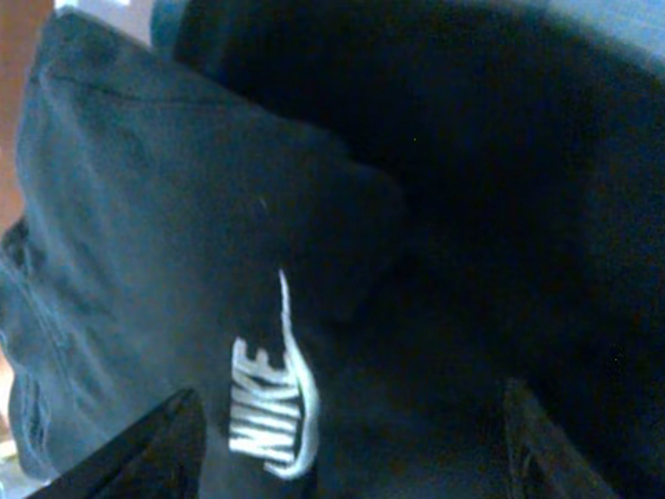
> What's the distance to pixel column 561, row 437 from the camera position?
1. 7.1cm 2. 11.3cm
1
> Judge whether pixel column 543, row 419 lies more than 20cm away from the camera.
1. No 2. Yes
1
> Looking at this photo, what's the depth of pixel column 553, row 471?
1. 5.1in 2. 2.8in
2
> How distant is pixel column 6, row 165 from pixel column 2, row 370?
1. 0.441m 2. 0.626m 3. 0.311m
3
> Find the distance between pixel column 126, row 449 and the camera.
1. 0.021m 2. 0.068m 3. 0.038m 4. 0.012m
2
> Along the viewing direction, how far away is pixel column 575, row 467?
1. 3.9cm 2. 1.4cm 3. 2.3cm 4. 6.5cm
4
